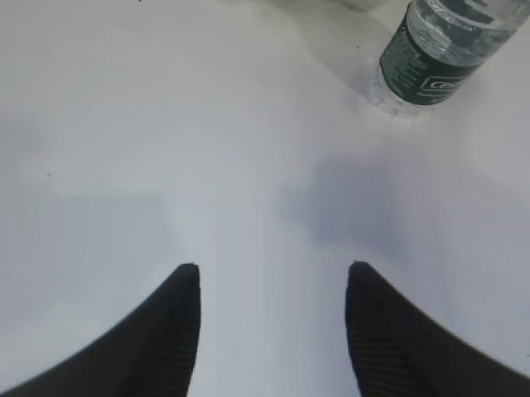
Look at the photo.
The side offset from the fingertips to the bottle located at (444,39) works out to 10.0 cm to the right.
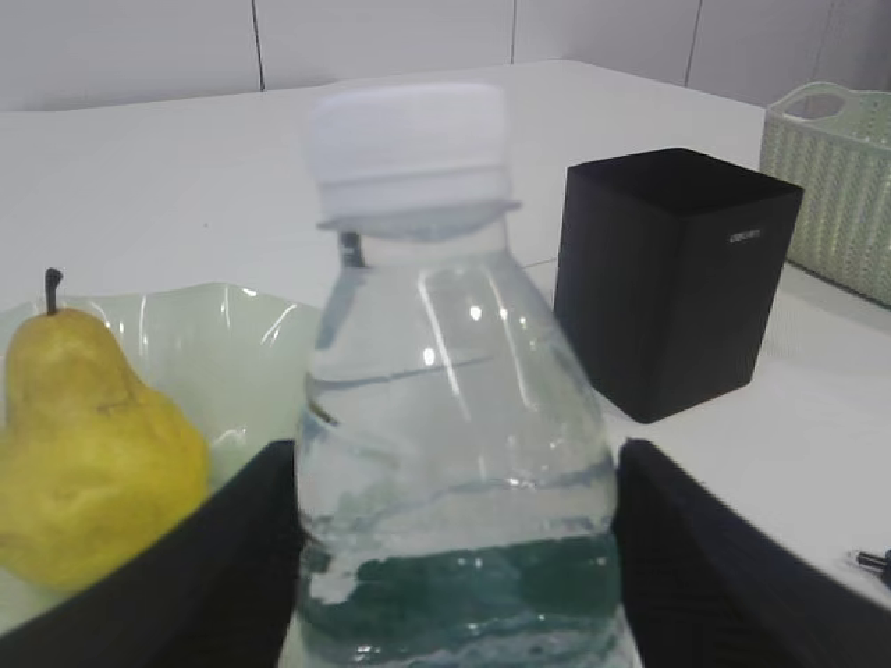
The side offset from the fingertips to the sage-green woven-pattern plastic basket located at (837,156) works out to 22.2 cm to the right.
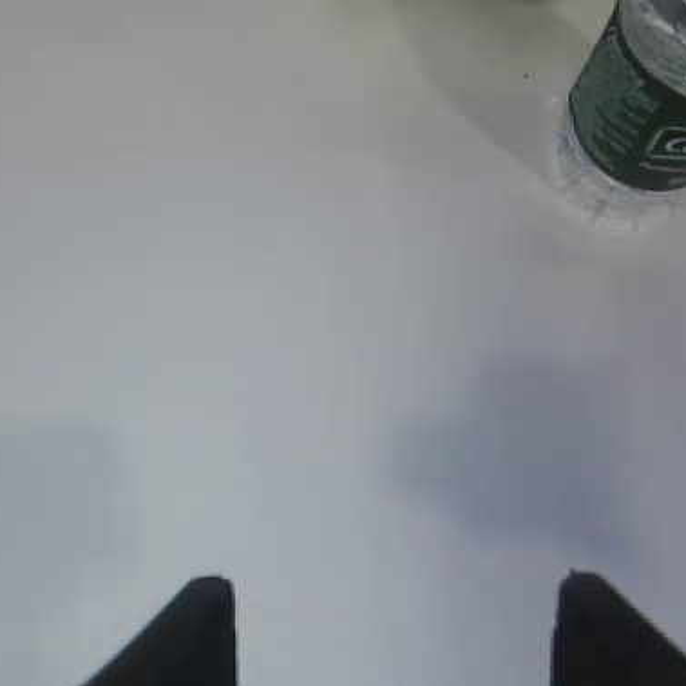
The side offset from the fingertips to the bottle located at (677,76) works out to 8.6 cm to the right.
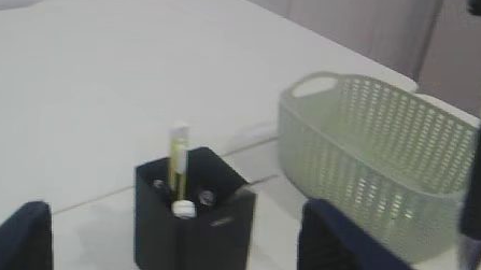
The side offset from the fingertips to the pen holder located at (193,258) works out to 1.6 cm to the right.
